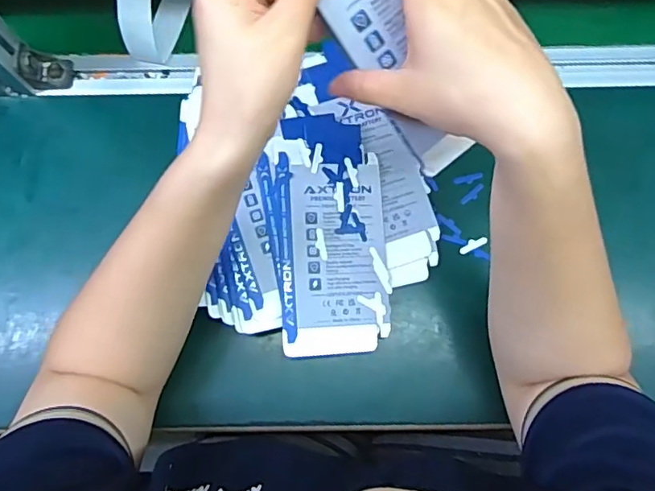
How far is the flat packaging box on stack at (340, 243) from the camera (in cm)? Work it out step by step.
Edge pixels: (320, 163), (335, 355)
True span ≈ 15.9 cm
Span in the image = sqrt((335 - 320)^2 + (355 - 163)^2) = 193 px
Focal length ≈ 540 px
Depth = focal length * true span / span in the image = 540 * 15.9 / 193 = 44.5 cm
